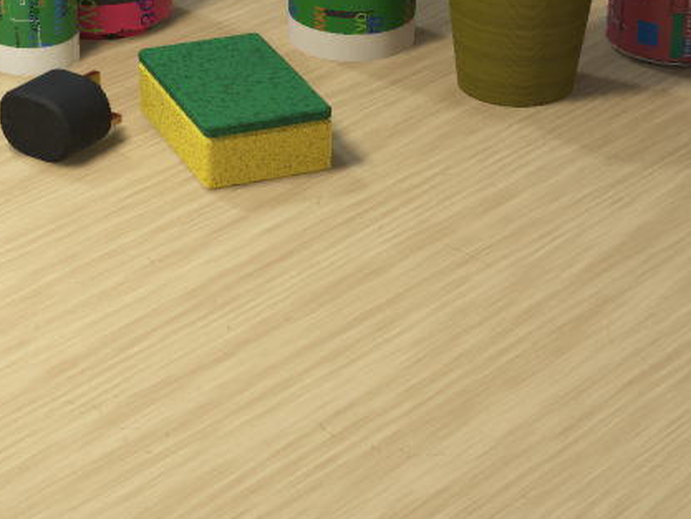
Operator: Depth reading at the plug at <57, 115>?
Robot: 1119 millimetres
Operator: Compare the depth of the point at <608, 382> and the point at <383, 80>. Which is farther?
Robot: the point at <383, 80>
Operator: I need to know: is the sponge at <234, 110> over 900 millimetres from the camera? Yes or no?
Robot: yes
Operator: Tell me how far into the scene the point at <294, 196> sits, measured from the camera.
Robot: 1110 millimetres
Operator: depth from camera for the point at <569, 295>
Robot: 1030 millimetres
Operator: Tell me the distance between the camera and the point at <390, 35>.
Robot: 1247 millimetres
